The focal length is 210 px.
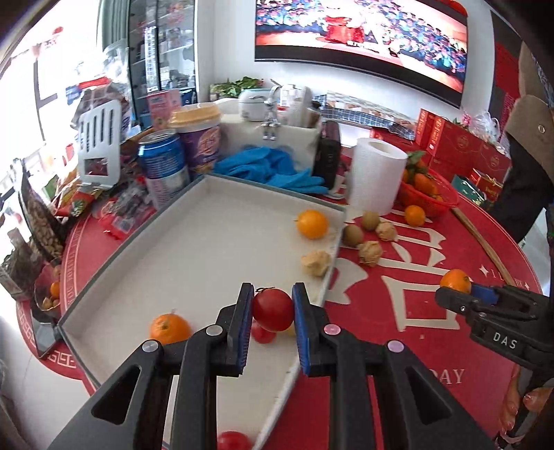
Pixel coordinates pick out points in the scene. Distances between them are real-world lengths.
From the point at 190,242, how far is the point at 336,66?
183.0cm

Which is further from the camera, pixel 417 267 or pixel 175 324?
pixel 417 267

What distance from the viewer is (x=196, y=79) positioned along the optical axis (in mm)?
1427

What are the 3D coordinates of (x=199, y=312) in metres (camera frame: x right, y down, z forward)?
(-0.067, 0.071, 0.180)

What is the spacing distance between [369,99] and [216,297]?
6.469ft

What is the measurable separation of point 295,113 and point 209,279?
0.25m

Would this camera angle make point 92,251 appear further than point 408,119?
No

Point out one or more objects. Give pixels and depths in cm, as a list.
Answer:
- cup (200, 138): 26.2 cm
- husked fruit (316, 262): 20.0 cm
- can (164, 166): 23.4 cm
- grey tray (215, 180): 29.6 cm
- red tomato (273, 308): 10.5 cm
- tangerine (170, 327): 13.7 cm

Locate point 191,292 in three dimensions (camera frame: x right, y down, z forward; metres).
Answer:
(-0.079, 0.056, 0.195)

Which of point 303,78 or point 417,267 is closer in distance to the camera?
point 417,267

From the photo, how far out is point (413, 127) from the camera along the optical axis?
1221mm

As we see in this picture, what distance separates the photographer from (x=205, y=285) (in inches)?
7.94

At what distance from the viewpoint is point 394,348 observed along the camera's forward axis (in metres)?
0.06

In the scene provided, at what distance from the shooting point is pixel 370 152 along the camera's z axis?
0.24m

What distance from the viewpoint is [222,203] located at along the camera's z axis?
0.977 feet

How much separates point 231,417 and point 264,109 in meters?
0.35

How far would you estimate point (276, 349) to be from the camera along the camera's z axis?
159 millimetres

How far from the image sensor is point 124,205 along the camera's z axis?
26.2cm
